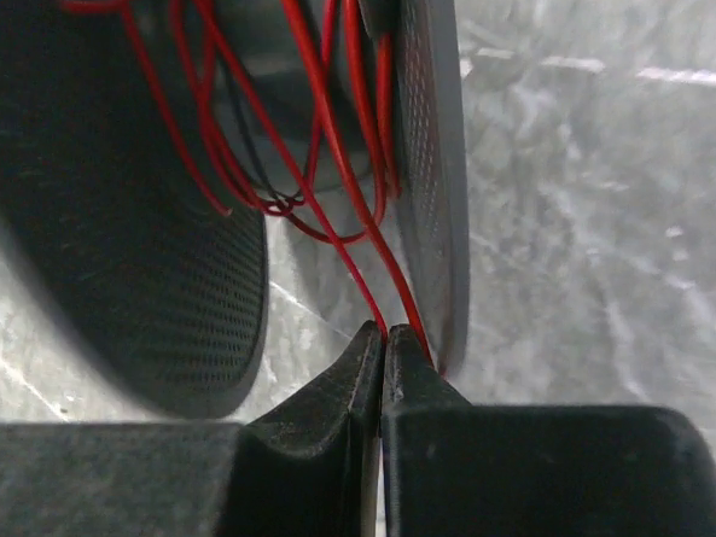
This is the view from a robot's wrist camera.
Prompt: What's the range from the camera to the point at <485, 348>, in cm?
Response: Around 23.7 centimeters.

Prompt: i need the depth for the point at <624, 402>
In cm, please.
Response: That's 21.8 centimeters.

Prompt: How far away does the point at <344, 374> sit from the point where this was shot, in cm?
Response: Close to 10.3 centimeters.

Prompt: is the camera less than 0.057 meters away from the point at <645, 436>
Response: Yes

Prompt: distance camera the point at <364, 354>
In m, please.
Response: It's roughly 0.115 meters from the lens.

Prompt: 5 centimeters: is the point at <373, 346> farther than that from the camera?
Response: Yes

